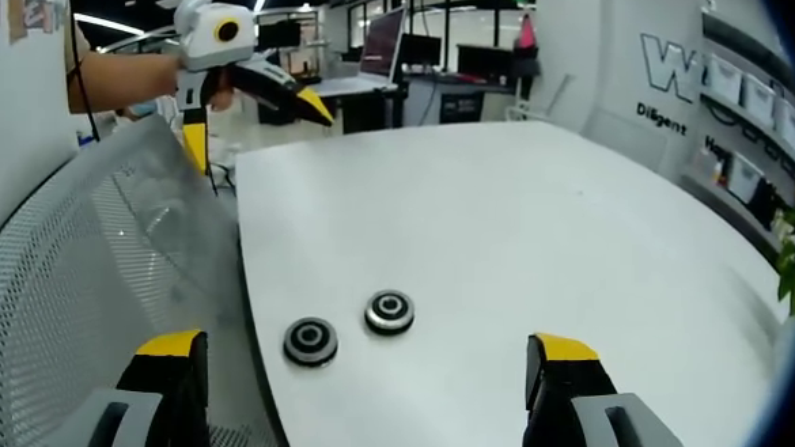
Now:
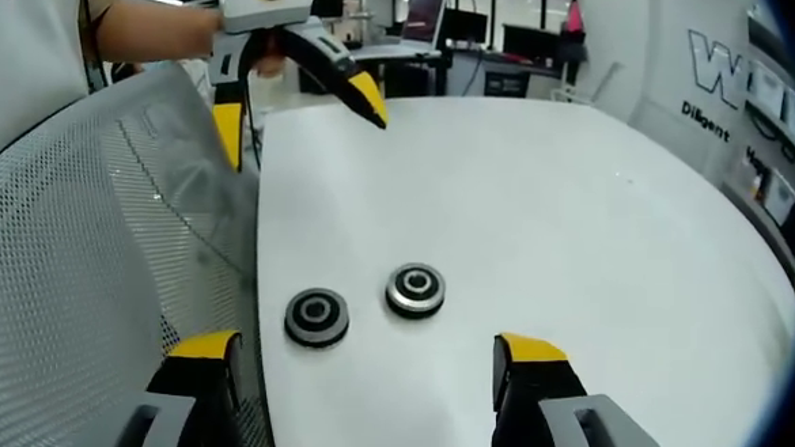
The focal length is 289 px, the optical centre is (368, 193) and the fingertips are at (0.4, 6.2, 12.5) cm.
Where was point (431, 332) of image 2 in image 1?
[405, 347]
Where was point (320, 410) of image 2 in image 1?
[323, 418]
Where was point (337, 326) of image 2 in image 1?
[328, 348]
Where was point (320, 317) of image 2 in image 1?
[313, 340]
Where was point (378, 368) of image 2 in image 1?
[366, 379]
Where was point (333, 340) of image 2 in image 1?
[326, 359]
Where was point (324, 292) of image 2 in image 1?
[315, 320]
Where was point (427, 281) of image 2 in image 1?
[398, 304]
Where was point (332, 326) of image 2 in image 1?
[324, 348]
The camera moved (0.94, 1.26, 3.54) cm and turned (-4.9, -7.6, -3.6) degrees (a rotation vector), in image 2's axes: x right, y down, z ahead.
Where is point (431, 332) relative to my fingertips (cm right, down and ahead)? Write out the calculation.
In image 1: (405, 347)
Lens distortion: too large to triangulate
Estimated depth ≈ 17.8 cm
Right of the camera ≈ 4.3 cm
Down from the camera ≈ 9.5 cm
From the fingertips = (right, down, depth) - fingertips = (4.3, 9.5, 17.8) - (0.4, 6.2, 12.5) = (3.9, 3.3, 5.3) cm
Between the fingers? no
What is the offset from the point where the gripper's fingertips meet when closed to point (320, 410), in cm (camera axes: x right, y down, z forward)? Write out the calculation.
In image 1: (323, 418)
Lens distortion: too large to triangulate
Estimated depth ≈ 13.1 cm
Right of the camera ≈ -2.8 cm
Down from the camera ≈ 12.7 cm
From the fingertips = (right, down, depth) - fingertips = (-2.8, 12.7, 13.1) - (0.4, 6.2, 12.5) = (-3.2, 6.5, 0.6) cm
Between the fingers? no
